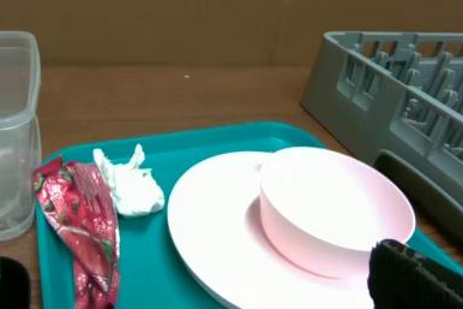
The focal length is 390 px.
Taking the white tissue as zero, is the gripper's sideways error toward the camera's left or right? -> right
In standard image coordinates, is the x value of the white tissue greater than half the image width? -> no
